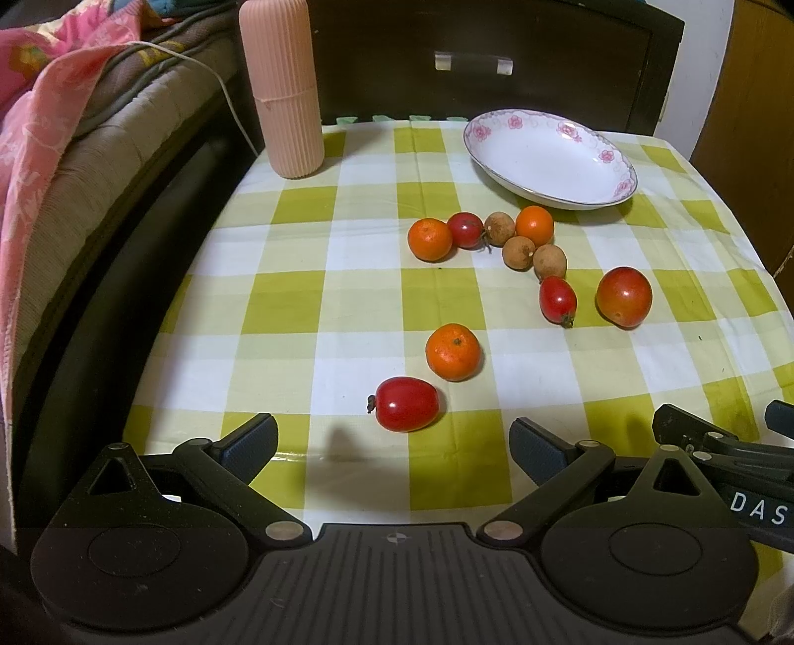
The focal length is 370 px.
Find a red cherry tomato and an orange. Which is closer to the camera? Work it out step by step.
Red cherry tomato: pixel (558, 298), depth ≈ 22.8 cm
Orange: pixel (453, 352), depth ≈ 20.3 cm
Depths: 20.3 < 22.8
Answer: orange
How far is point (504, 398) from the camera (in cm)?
21.2
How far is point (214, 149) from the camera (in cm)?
32.8
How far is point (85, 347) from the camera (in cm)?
17.4
